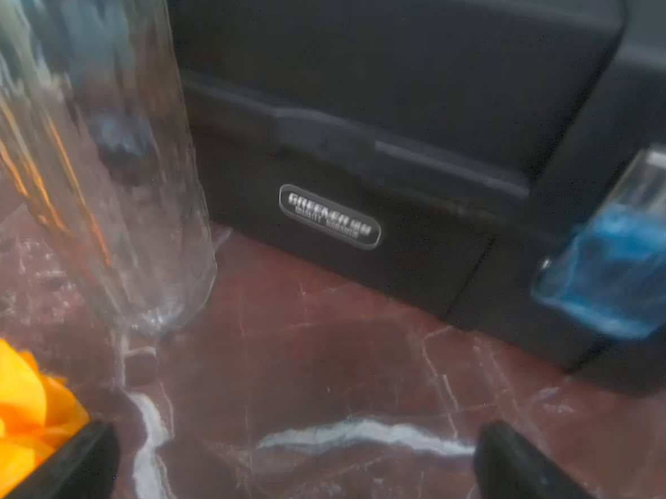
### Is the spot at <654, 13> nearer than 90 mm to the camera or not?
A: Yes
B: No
B

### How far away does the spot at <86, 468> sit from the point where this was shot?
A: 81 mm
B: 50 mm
A

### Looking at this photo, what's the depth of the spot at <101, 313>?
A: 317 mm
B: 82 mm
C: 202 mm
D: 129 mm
C

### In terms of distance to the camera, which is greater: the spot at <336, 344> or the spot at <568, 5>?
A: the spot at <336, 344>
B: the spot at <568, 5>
A

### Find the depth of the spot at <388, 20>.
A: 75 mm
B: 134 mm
B

